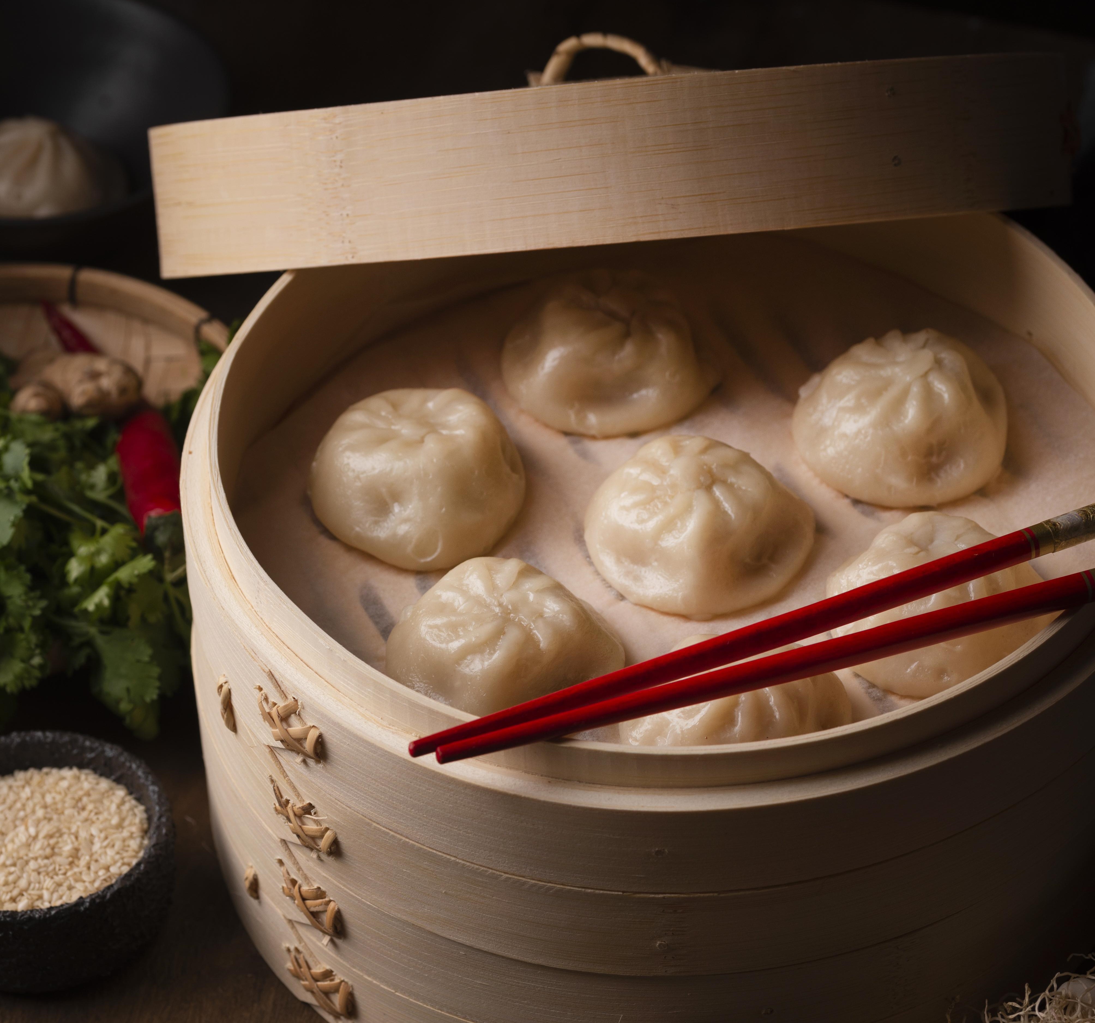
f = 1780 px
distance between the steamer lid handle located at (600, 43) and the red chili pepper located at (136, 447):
173 mm
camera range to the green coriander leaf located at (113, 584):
460 mm
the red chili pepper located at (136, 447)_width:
16 mm
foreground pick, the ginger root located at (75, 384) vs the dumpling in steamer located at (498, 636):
the dumpling in steamer
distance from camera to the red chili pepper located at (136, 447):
504 mm
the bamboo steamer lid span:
205 mm
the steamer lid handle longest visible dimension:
44 mm
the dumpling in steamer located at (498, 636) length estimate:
47 mm
